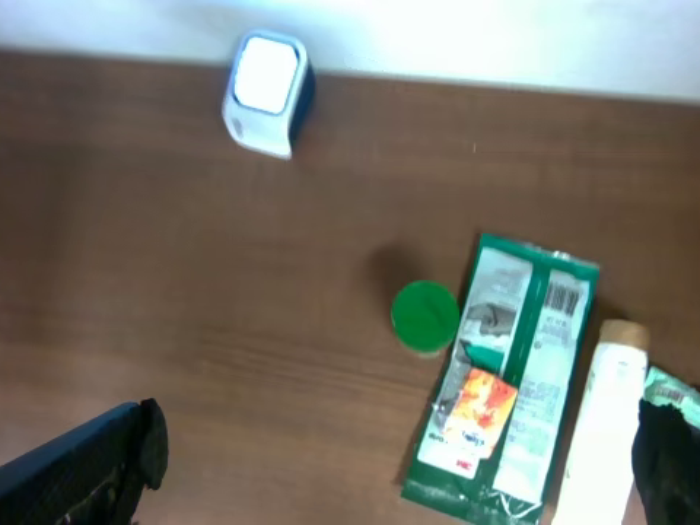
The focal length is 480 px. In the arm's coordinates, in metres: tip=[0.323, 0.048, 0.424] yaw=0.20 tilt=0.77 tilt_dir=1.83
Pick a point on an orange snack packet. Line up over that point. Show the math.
Orange snack packet: pixel (474, 423)
Where the gripper would land: (410, 427)
Error right in the image ≈ 0.065 m
Error up in the image ≈ 0.004 m
Image right, in the arm's axes = (cos(yaw), sin(yaw)) = (cos(0.20), sin(0.20)) = (0.980, 0.199)
Image up, in the arm's axes = (-sin(yaw), cos(yaw)) = (-0.199, 0.980)
Move = error right × image right + error up × image up = 0.065 × (0.980, 0.199) + 0.004 × (-0.199, 0.980) = (0.063, 0.017) m
New position = tip + move = (0.323, 0.048) + (0.063, 0.017) = (0.386, 0.065) m
Length of the move = √(0.063² + 0.017²) = 0.065 m
Lined up before the move (within 0.02 m)? 0.065 ≥ 0.02, so no
